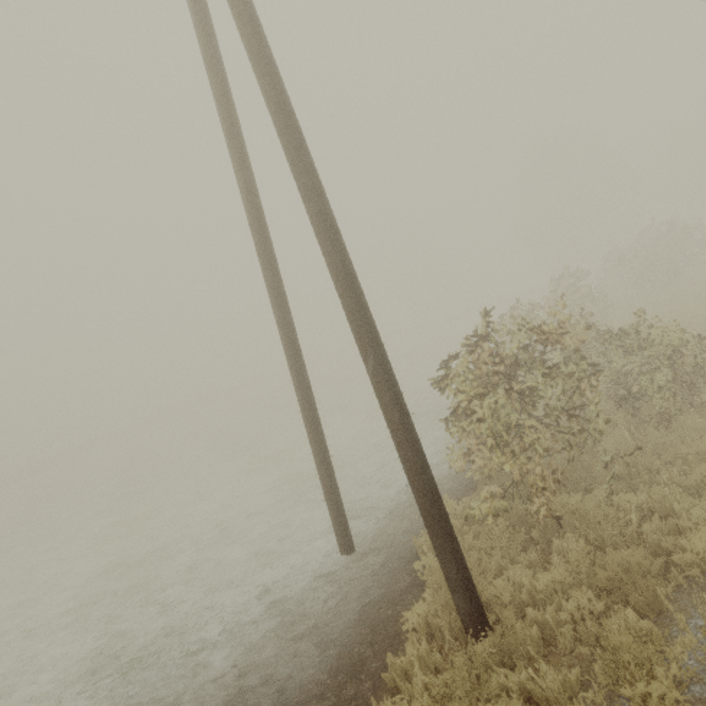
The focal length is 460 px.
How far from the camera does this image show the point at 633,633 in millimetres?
3655

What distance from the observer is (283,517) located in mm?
11725

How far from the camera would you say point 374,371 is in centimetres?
478

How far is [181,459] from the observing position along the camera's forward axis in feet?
95.5

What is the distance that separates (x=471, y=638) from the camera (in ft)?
15.7

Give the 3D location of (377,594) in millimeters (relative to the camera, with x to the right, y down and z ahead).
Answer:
(381, 3582, 6683)

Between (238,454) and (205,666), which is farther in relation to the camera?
(238,454)

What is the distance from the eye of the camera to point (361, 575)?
24.2ft

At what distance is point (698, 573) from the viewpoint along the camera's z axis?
4.20 metres

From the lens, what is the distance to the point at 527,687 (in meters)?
3.93

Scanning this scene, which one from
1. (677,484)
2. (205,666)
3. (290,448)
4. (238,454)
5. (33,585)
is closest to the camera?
(677,484)

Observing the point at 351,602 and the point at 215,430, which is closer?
the point at 351,602

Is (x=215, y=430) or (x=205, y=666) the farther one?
(x=215, y=430)

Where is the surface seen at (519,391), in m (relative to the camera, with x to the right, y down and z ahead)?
(2.58, 0.62, 6.90)

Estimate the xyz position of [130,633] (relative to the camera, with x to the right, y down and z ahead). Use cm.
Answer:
(-404, 518, 873)

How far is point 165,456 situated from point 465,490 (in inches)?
1144

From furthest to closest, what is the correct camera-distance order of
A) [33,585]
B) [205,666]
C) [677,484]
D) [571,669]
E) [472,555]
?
[33,585] > [205,666] > [677,484] > [472,555] > [571,669]

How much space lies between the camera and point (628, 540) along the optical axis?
5.53 m

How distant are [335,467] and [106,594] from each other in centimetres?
650

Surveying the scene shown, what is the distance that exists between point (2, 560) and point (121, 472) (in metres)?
13.8
